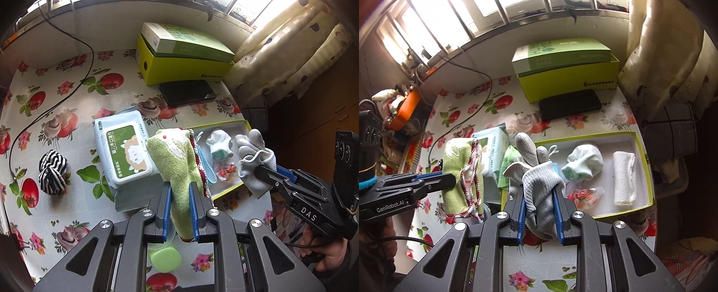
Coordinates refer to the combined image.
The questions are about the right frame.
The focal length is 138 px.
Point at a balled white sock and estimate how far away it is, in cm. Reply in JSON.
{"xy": [583, 165], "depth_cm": 22.6}
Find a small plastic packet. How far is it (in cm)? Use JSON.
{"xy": [583, 194], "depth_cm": 21.2}
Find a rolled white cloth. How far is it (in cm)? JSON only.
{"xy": [623, 180], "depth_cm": 20.8}
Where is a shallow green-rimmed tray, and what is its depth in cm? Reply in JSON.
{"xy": [644, 162], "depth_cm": 20.8}
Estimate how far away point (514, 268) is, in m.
0.212
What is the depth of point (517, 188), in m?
0.116
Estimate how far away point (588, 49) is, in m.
0.242
